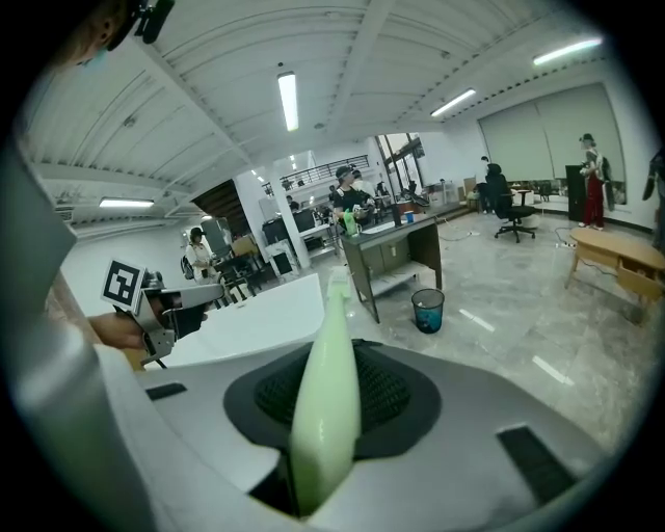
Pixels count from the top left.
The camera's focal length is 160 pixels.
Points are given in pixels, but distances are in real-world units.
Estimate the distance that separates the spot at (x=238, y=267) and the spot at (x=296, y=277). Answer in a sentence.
The direct distance between the spot at (x=238, y=267) and the spot at (x=296, y=277) works out to 150 centimetres.
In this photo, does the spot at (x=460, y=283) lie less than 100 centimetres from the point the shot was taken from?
No.
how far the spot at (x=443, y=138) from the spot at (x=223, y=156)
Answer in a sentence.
The segment joining the spot at (x=443, y=138) and the spot at (x=223, y=156) has a length of 580 centimetres.
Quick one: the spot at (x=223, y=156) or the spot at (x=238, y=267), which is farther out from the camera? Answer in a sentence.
Comparing how far the spot at (x=238, y=267) and the spot at (x=223, y=156) are from the camera, the farther is the spot at (x=238, y=267).
